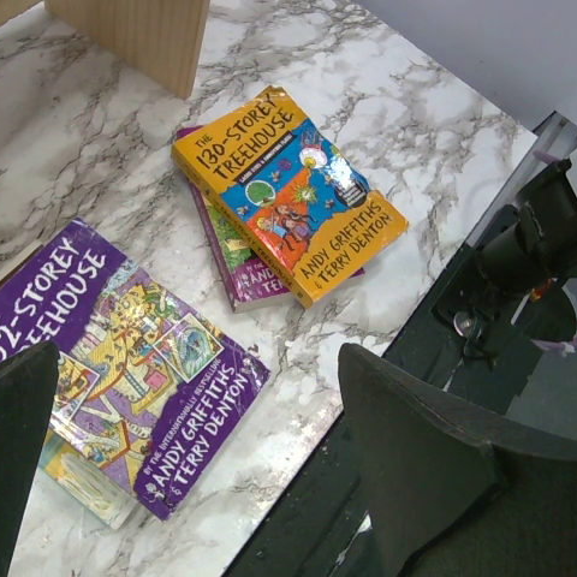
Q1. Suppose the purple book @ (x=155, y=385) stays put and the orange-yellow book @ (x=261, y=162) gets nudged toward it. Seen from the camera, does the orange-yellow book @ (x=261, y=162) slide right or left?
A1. Left.

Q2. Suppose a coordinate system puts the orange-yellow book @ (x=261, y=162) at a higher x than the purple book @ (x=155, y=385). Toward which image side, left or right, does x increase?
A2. Right.

